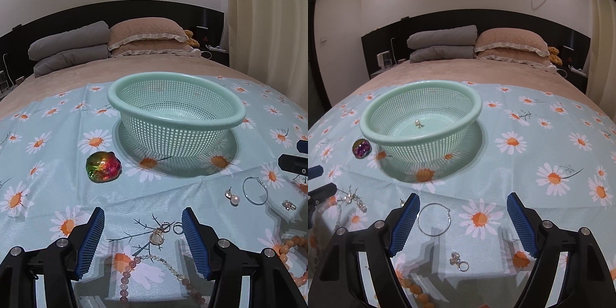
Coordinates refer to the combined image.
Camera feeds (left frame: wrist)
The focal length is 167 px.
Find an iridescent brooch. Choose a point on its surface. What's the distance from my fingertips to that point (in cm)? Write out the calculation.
Where the fingertips would meet: at (142, 212), depth ≈ 13.1 cm
Iridescent brooch: at (103, 167), depth ≈ 20.0 cm
Forward = object depth - fingertip depth = 20.0 - 13.1 = 6.9 cm
Right of the fingertips ≈ -4.8 cm
Down from the fingertips ≈ -3.6 cm
Total distance = √(forward² + right² + down²) = √(6.9² + (-4.8)² + (-3.6)²) = 9.1 cm
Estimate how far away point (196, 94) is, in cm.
29.6
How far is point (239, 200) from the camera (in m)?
0.18
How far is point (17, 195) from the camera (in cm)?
19.0
